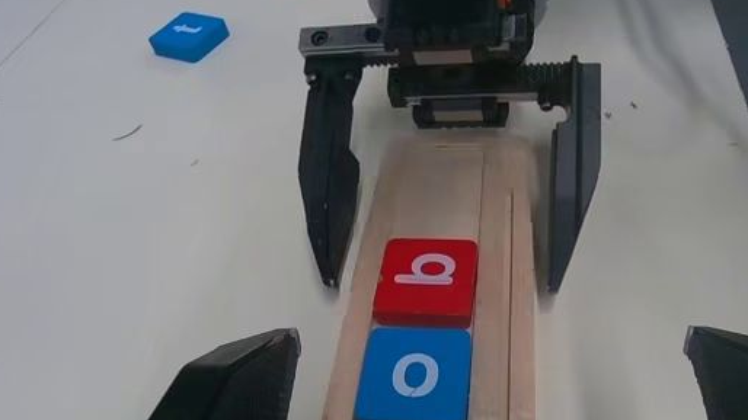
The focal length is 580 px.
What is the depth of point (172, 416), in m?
0.069
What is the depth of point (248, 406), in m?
0.079
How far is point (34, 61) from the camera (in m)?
0.323
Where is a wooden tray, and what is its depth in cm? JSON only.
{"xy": [448, 186], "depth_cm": 21.9}
